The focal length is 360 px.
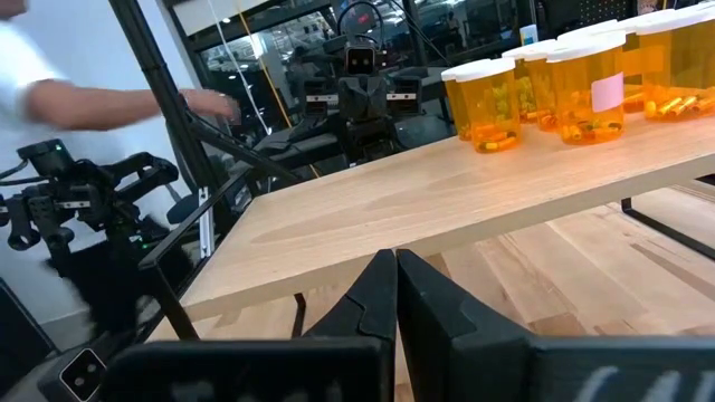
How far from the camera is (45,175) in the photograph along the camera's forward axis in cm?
68.9

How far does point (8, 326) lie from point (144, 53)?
2.49 meters

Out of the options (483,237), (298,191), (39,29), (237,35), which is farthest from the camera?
(237,35)

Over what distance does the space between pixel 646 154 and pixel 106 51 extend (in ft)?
11.52

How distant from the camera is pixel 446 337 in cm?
6.0

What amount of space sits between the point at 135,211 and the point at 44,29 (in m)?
2.71

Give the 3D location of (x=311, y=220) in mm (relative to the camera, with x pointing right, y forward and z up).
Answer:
(-41, 280, -15)

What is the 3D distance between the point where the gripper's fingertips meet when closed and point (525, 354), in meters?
0.07

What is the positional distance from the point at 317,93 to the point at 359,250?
0.40 metres

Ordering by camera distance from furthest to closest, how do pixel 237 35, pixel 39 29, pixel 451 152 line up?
pixel 237 35
pixel 39 29
pixel 451 152

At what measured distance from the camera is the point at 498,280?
0.38 metres

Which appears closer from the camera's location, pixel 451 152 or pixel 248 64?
pixel 451 152

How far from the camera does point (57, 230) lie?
0.65m

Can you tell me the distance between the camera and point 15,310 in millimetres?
2198

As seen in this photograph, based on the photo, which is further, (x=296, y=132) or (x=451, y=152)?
(x=296, y=132)

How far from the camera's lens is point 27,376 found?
2167 mm

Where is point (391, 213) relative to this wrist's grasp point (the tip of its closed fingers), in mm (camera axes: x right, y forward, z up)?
(8, 140, 10)

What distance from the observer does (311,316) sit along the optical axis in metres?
0.40

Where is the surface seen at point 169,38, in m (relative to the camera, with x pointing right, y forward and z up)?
(-1.814, 3.332, 1.508)

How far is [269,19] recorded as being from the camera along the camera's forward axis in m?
3.61

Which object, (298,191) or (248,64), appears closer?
(298,191)

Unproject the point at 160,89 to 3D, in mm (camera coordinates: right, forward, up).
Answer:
(-391, 687, 212)

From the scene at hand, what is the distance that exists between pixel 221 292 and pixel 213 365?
20.7 cm

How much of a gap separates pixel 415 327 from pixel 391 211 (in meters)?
0.17

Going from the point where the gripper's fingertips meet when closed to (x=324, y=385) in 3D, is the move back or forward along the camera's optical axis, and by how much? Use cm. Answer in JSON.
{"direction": "back", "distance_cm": 7.4}

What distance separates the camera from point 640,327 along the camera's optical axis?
277 millimetres

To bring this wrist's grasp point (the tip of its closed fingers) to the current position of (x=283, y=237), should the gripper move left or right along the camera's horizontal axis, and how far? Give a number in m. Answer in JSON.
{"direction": "left", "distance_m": 0.071}
